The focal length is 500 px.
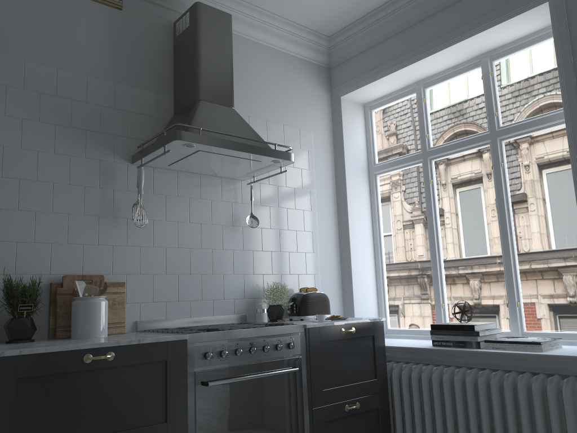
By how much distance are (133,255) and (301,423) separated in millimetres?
1369

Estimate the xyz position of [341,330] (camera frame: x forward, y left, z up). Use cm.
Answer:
(311, -33, -71)

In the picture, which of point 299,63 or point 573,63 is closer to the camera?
point 573,63

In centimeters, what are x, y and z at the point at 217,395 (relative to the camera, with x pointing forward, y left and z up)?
(250, 35, -90)

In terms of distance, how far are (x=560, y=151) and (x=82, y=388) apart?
304 cm

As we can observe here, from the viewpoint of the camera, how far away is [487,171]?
3.57 meters

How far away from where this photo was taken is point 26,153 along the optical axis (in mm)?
2671

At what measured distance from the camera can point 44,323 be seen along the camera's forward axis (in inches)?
102

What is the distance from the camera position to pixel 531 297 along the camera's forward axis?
3.27 metres

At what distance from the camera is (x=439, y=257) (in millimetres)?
3787

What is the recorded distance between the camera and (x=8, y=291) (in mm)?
2395

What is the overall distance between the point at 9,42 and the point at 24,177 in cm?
75

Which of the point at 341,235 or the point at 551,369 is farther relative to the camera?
the point at 341,235

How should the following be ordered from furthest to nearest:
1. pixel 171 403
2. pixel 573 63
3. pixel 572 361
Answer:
1. pixel 573 63
2. pixel 572 361
3. pixel 171 403

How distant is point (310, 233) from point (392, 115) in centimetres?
127

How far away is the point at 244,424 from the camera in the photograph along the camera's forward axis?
8.46 feet

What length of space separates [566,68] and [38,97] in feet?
9.78

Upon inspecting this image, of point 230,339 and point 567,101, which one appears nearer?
point 230,339

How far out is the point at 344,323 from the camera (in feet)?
10.3

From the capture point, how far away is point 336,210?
4.16m

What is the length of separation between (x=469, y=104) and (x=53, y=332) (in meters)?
3.15

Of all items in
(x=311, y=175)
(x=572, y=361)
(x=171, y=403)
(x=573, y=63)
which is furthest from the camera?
(x=311, y=175)

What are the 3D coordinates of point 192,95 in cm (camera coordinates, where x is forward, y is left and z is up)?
(311, 59, 75)
